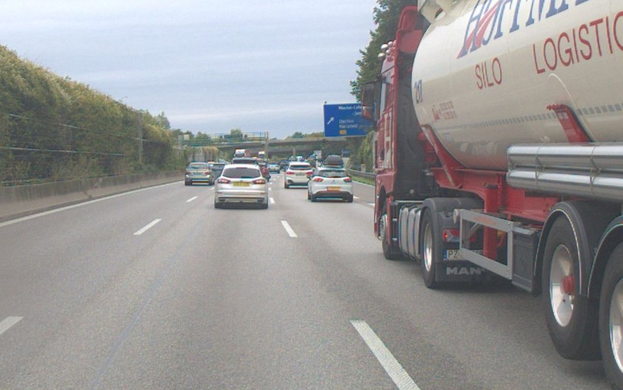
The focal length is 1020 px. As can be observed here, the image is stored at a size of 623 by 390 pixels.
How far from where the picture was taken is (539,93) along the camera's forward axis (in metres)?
8.85

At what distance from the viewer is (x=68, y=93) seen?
40.1 meters

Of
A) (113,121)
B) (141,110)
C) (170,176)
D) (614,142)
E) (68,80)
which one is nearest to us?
(614,142)

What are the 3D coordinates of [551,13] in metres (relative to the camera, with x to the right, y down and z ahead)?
(1.90, -1.37, 8.22)

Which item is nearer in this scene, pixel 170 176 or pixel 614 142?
pixel 614 142

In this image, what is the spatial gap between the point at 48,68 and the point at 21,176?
1034 cm

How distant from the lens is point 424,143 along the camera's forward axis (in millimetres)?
15465

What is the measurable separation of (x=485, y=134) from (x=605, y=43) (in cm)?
427

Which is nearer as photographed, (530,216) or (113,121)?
(530,216)

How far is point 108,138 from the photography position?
49.7m

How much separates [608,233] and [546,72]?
189cm

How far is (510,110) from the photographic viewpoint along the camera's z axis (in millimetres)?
9945

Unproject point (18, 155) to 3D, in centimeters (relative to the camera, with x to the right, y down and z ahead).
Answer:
(-943, -121, 3245)

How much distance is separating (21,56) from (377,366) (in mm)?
28593

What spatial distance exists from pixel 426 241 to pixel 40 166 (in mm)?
24701

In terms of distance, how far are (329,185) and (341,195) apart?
1250 mm

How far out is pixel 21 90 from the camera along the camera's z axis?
103 ft

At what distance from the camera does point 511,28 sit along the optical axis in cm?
942

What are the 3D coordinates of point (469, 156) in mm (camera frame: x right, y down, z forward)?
(1935, -455, 12769)

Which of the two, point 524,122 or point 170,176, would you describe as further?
point 170,176

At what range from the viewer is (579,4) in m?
7.53

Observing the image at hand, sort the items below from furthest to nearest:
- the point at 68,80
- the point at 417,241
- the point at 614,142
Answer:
the point at 68,80, the point at 417,241, the point at 614,142

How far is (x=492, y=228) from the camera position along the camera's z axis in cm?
1045
